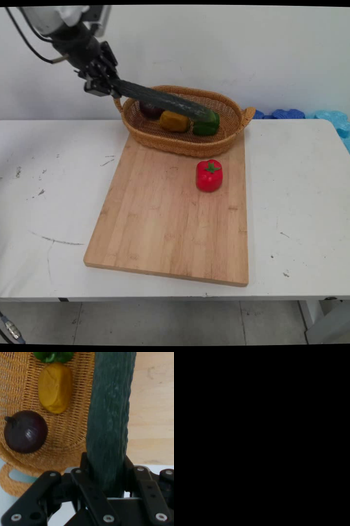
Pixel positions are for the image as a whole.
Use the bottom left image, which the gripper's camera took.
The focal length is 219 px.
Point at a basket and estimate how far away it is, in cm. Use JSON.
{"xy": [1, 395], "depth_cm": 43.9}
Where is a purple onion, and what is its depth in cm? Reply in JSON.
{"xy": [25, 431], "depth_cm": 37.8}
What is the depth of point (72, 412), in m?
0.420
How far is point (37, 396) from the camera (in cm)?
44.6
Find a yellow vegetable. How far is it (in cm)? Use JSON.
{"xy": [56, 387], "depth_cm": 37.7}
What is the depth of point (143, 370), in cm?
38.5
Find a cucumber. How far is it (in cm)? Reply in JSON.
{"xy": [110, 417], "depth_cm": 15.3}
